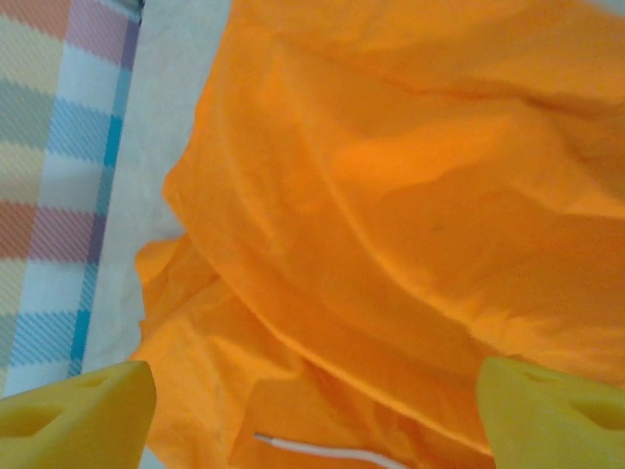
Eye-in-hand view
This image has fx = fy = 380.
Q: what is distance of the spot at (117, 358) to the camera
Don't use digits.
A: Five hundred twenty-nine millimetres
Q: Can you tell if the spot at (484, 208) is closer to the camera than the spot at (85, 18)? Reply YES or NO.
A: YES
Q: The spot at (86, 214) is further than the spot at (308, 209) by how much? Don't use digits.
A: Three hundred forty-four millimetres
